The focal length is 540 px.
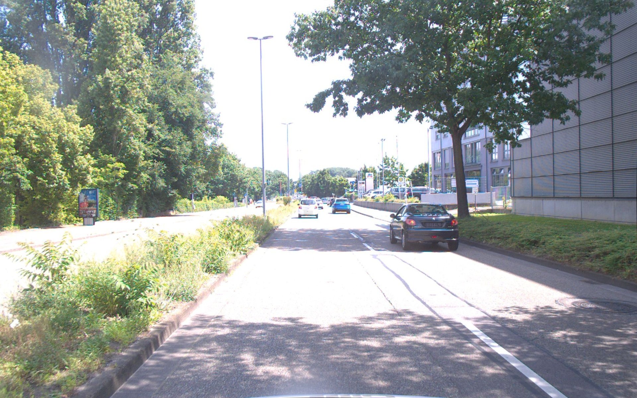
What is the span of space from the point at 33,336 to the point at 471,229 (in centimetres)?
1595

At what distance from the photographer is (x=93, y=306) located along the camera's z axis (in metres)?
6.13

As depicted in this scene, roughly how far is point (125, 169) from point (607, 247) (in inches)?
1584

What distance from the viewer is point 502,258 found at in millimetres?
13678

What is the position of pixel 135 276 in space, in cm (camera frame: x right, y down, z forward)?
(-220, 90, 626)

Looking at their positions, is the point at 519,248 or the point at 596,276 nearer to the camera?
the point at 596,276

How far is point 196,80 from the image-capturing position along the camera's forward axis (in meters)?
59.9

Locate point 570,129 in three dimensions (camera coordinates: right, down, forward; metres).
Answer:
(12.37, -3.14, 26.79)

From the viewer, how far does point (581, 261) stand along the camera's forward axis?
11.2 meters

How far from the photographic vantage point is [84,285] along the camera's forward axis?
6205 mm

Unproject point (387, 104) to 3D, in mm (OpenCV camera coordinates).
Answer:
(2311, -3150, 19330)

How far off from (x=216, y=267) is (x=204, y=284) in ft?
4.15

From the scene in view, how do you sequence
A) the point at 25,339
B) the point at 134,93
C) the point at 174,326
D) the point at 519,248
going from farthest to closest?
the point at 134,93 → the point at 519,248 → the point at 174,326 → the point at 25,339

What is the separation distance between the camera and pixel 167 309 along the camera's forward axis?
657 centimetres

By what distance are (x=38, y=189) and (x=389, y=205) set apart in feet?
115

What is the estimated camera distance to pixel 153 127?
44.1 m

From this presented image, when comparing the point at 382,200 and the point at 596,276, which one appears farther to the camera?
the point at 382,200

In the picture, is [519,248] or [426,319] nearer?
[426,319]

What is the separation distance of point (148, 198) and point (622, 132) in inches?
1629

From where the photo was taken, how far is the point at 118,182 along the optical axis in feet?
144

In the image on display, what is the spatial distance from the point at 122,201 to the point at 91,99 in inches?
326

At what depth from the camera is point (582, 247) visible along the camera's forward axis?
11.8 metres

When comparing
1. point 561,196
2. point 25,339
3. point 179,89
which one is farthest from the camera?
point 179,89
